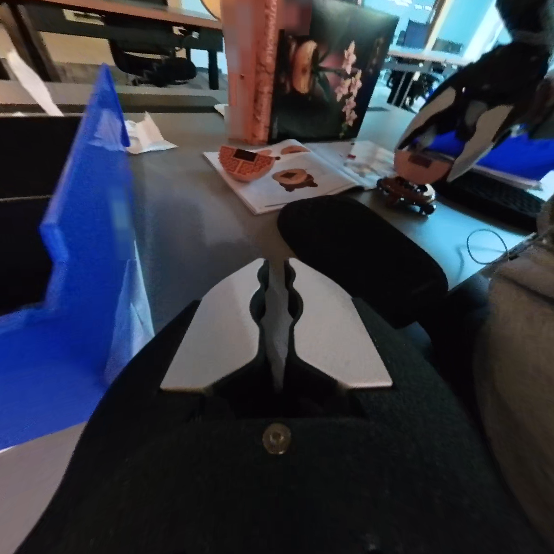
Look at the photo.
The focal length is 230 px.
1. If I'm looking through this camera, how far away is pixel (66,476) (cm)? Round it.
5
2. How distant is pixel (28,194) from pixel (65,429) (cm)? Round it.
21
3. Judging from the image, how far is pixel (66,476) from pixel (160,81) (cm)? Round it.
245
